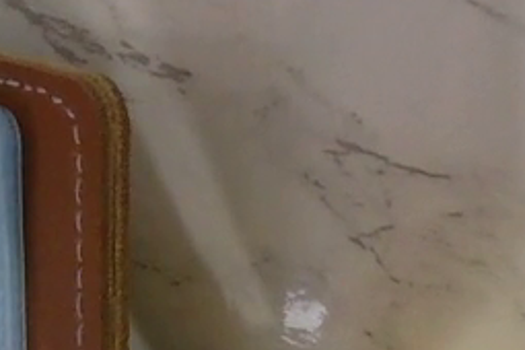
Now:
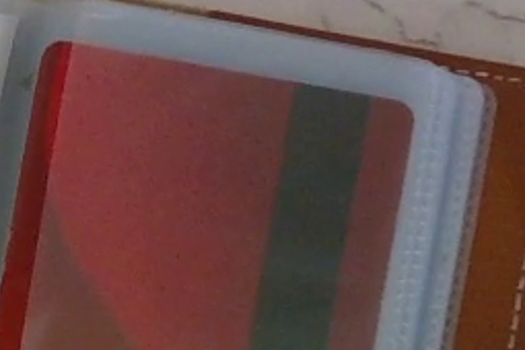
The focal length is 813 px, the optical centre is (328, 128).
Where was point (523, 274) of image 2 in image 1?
moved
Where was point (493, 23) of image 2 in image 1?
out of view
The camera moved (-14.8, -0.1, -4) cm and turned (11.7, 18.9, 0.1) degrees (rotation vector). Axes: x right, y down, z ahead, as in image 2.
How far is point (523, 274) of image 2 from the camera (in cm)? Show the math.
Same point in image 1: it moved, so can't triangulate
Estimated depth ≈ 11.7 cm
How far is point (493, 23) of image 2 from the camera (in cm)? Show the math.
Same point in image 1: out of view, so can't triangulate
Estimated depth ≈ 12.7 cm
